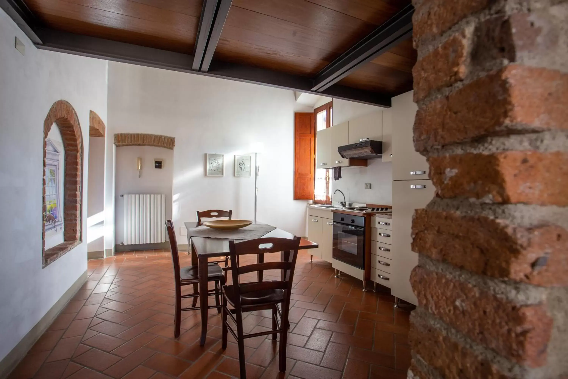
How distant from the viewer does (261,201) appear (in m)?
6.21

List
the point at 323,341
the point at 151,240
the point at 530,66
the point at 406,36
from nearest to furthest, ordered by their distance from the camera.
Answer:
1. the point at 530,66
2. the point at 406,36
3. the point at 323,341
4. the point at 151,240

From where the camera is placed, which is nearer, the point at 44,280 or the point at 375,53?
the point at 375,53

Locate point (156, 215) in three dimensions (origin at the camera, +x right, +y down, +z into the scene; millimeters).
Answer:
(-2339, 471, 5539)

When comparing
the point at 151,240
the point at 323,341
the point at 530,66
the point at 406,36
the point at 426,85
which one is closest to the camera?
the point at 530,66

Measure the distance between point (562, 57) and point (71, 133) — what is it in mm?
4083

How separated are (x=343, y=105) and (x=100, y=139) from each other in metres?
4.13

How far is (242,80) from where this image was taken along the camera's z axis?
2602mm

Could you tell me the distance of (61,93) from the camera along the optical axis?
2926 mm

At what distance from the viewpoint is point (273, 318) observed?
2.30 metres

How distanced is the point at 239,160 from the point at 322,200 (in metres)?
1.90

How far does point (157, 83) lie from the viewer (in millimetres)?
5535

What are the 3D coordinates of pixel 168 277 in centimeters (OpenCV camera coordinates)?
(-153, 117, 402)

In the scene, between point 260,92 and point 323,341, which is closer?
point 323,341

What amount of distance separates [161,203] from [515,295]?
19.0 feet

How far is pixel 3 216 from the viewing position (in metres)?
1.89

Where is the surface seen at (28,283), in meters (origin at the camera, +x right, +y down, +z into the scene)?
(-1.90, 0.70, 2.25)

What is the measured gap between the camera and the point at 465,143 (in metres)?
0.47

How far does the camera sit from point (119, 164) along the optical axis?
5.45 meters

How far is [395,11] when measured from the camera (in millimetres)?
1735

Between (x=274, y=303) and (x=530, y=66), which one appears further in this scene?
(x=274, y=303)

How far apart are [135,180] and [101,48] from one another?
377 cm

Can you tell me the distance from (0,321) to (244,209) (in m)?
4.34
